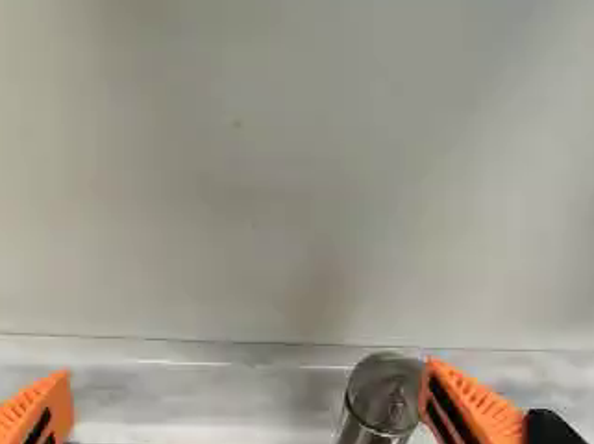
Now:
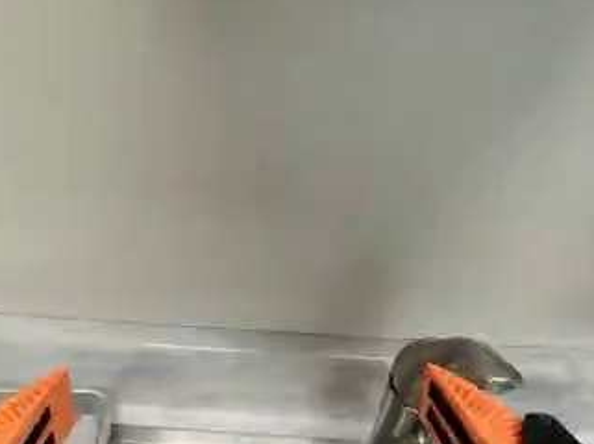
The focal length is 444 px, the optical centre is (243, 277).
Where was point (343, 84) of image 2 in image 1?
[285, 79]
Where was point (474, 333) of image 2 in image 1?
[441, 338]
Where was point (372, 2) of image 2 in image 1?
out of view
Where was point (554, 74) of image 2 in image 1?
[511, 66]
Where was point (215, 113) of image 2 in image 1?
[149, 113]
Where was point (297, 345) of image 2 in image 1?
[257, 355]
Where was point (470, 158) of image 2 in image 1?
[427, 157]
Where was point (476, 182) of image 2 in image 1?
[434, 182]
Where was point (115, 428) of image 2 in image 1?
out of view
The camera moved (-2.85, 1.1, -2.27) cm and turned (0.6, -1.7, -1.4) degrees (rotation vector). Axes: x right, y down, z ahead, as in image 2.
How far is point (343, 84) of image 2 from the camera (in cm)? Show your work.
Match in image 1: (285, 79)
Lens distortion: small
Without the rotation = (285, 79) rotated by (-0.6, 1.7, 1.4) degrees = (303, 85)
Disparity in x = 303 - 343 = -40 px
Pixels from centre = 303 - 243 = 60 px
Depth = (focal length · move right - pixels from centre · move ahead) / disparity = (444 · (-2.85) - 60 · (-2.27)) / (-40) = (-1265.4 - (-136.2)) / (-40) = -1129.2 / (-40) = 28.2 cm
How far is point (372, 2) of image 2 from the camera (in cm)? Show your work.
Match in image 1: out of view, so can't triangulate
Depth by eye ≈ 25.2 cm
